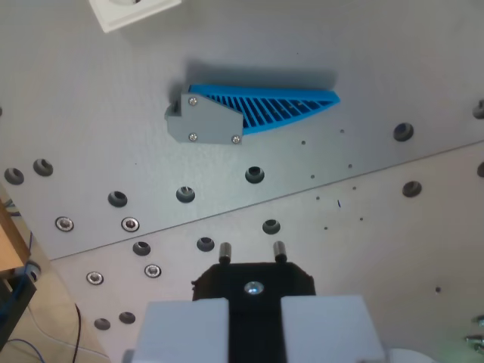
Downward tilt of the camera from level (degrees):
64
